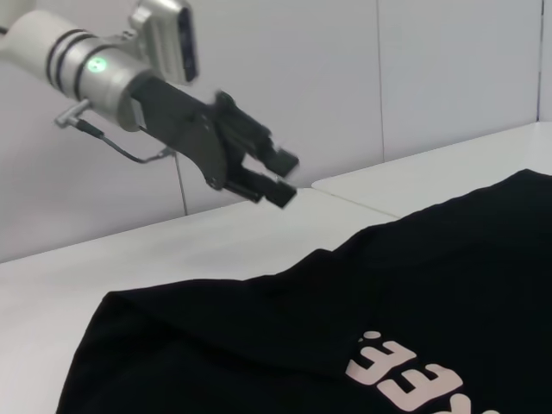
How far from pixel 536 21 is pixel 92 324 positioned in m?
1.029

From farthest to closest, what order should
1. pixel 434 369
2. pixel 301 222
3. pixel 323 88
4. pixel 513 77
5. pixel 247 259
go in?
pixel 513 77
pixel 323 88
pixel 301 222
pixel 247 259
pixel 434 369

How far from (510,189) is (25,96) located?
66.8cm

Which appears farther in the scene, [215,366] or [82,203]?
[82,203]

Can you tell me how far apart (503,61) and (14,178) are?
91.0 cm

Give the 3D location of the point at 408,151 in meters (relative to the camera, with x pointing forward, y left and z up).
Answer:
(1.016, -0.247, 0.110)

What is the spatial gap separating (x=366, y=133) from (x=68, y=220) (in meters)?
0.530

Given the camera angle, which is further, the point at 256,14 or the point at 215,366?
the point at 256,14

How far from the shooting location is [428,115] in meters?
1.011

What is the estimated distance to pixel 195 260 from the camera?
2.079 feet

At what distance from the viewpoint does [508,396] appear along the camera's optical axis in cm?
34.0

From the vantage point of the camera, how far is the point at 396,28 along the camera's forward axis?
0.927 m

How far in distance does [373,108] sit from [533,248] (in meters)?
0.471

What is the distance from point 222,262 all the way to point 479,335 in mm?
311

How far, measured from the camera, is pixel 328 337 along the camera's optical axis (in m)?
0.427

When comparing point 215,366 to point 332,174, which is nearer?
point 215,366

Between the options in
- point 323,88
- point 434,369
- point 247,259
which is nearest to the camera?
point 434,369

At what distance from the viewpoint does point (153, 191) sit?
2.641 feet

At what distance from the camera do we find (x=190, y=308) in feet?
1.559

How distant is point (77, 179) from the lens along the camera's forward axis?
2.457 feet

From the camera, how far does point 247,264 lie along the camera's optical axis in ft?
1.989

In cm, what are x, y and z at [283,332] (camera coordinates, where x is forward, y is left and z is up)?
(43.9, -0.2, -10.5)

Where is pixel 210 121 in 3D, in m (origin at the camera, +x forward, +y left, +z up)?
(0.460, 0.062, 0.077)
